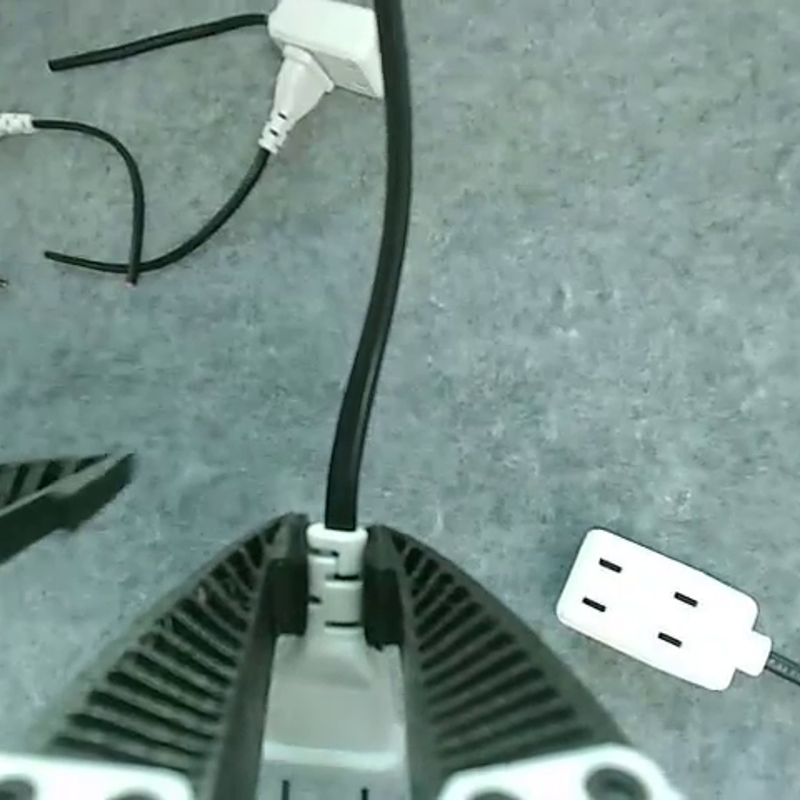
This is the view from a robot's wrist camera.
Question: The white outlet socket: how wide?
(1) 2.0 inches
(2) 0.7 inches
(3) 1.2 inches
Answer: 3

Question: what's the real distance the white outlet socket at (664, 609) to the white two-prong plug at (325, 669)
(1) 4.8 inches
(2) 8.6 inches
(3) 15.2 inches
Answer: 1

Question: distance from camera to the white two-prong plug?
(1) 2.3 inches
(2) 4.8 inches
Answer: 2

